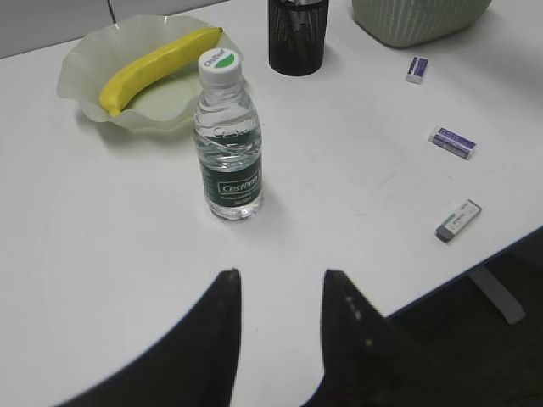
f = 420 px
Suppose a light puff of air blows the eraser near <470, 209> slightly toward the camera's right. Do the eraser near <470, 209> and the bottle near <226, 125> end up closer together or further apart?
further apart
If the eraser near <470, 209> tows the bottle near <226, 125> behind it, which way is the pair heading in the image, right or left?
right
